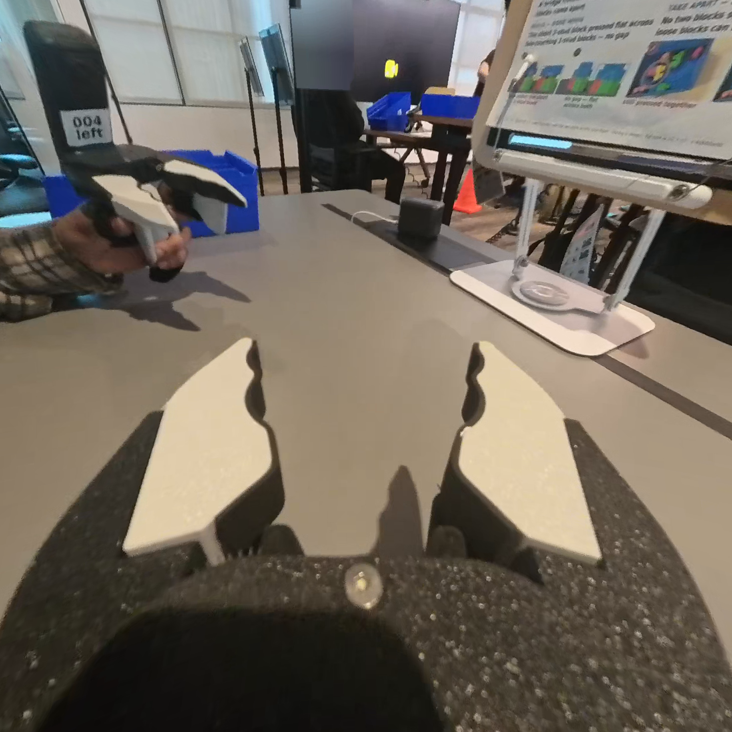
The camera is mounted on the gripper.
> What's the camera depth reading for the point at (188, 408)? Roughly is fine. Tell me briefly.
I'd estimate 3 in.
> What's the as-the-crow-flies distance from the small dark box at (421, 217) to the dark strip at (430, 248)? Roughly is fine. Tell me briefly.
About 3 in.
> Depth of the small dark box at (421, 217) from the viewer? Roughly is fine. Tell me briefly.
I'd estimate 23 in.
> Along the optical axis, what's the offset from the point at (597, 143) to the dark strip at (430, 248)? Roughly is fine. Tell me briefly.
I'd say 10 in.
